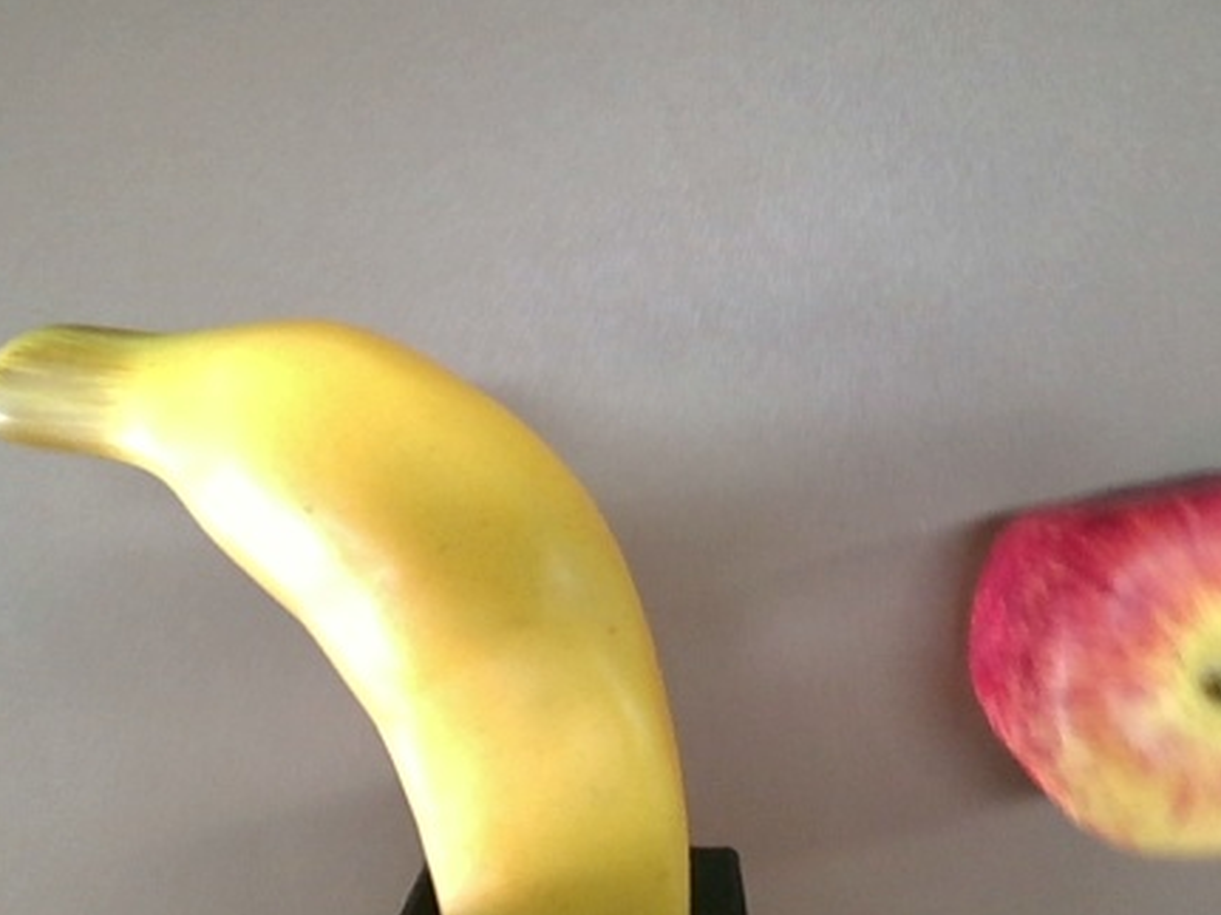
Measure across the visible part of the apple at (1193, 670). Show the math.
Actual size ≈ 6.1 cm
Edge pixels: (1167, 487), (1220, 854)
Size in the image = sqrt((1220 - 1167)^2 + (854 - 487)^2) = 371 px
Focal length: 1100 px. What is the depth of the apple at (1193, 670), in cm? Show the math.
Depth = focal length * actual size / size in the image = 1100 * 6.1 / 371 = 18.1 cm
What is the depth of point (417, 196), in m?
0.229
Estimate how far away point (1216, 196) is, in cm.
22.9
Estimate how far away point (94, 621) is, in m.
0.237
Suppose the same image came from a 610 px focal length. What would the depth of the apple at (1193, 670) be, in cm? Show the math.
Depth = focal length * actual size / size in the image = 610 * 6.1 / 371 = 10.0 cm
